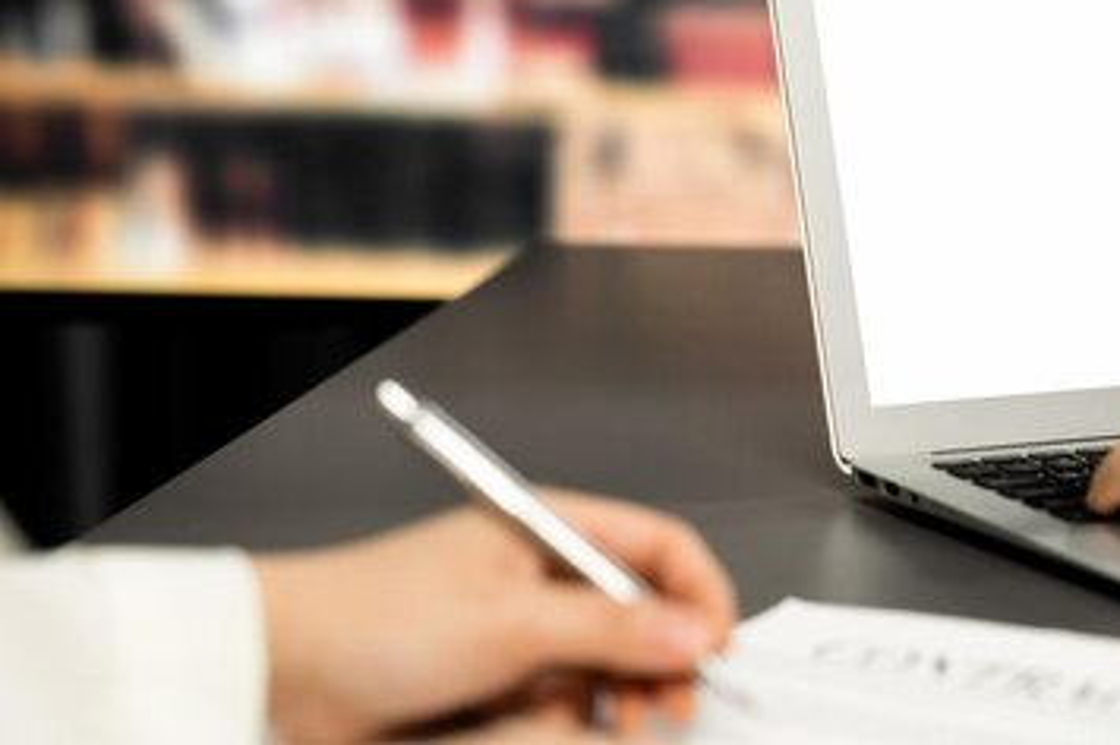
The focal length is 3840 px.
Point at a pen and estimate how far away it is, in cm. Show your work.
Position in the image: (518, 503)
Edge pixels: (380, 383), (749, 702)
Apparent size = sqrt((749 - 380)^2 + (702 - 383)^2) = 488 px
Real size ≈ 15.3 cm
Depth = focal length * real size / apparent size = 3840 * 15.3 / 488 = 120.4 cm
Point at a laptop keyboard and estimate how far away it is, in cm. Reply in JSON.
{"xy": [1045, 481], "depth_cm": 152.3}
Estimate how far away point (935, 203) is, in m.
1.611
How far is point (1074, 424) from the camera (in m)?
1.612
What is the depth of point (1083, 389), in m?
1.620
